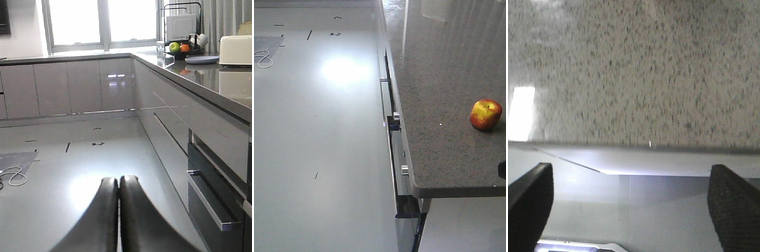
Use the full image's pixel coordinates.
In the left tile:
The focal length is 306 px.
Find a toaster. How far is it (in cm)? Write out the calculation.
Pixel: (243, 49)
Edges: (243, 35), (243, 65)
Apparent size = 65 - 35 = 30 px
Real size ≈ 14.6 cm
Depth = focal length × real size / apparent size = 306 × 14.6 / 30 = 148.9 cm
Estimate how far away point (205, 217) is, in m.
1.34
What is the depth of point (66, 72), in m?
3.92
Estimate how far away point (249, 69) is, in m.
1.48
